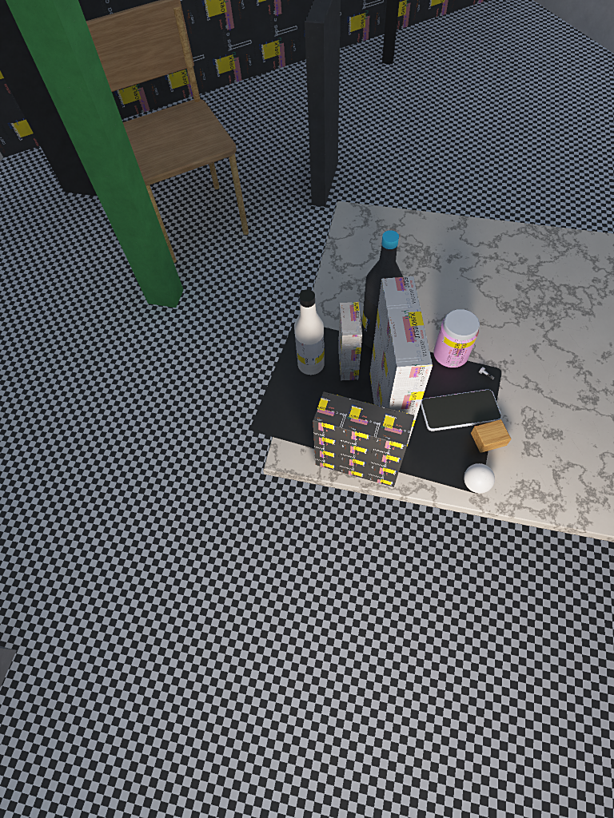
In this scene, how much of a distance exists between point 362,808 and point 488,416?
119.0cm

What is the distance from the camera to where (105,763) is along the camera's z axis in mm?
1538

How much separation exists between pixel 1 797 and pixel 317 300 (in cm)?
167.8

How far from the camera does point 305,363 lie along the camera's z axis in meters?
1.129

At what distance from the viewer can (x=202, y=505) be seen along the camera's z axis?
6.253ft

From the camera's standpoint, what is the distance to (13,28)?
2045 millimetres

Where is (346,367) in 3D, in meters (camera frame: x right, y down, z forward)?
(0.084, -0.089, 1.107)

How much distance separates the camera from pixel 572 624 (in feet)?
5.473

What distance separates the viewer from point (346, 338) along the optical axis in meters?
1.017

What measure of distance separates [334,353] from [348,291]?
0.620 feet

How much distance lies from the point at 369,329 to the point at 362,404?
0.296m

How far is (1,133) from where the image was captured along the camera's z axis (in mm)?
2821

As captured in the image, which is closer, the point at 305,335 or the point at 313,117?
the point at 305,335

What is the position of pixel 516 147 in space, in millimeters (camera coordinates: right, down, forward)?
(1125, -1403, 2794)

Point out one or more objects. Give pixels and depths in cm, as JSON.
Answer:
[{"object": "phone", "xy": [460, 410], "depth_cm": 109.9}, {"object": "box", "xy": [360, 438], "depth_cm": 88.7}]

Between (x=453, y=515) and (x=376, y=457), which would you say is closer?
(x=376, y=457)

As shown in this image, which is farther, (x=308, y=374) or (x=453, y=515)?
(x=453, y=515)

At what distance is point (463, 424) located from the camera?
1083mm
